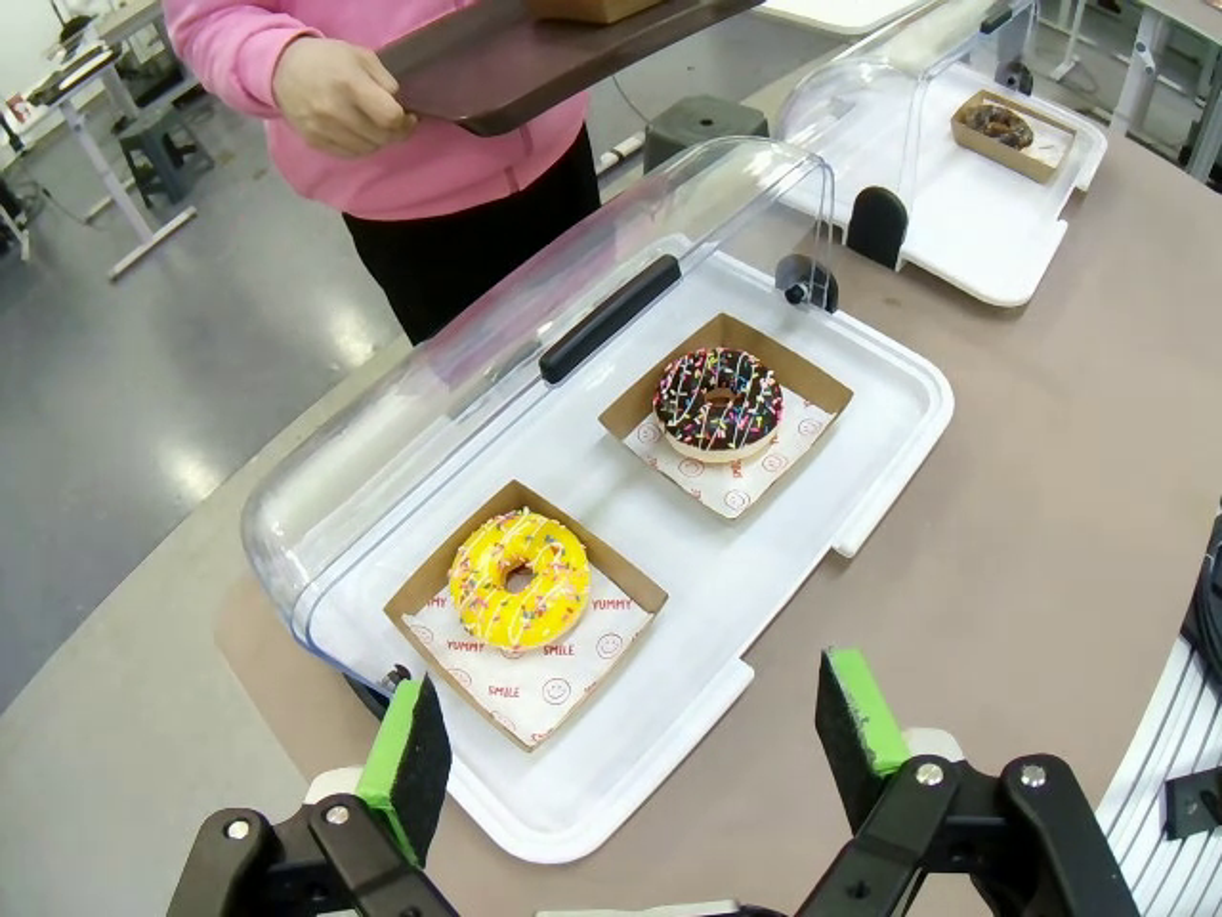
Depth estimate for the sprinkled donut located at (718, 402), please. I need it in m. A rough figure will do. roughly 0.48 m
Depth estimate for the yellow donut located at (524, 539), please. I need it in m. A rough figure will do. roughly 0.45 m
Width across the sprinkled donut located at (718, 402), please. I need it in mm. roughly 92 mm
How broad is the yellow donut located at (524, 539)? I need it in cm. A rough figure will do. roughly 9 cm
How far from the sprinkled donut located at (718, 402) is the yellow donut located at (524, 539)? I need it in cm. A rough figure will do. roughly 17 cm
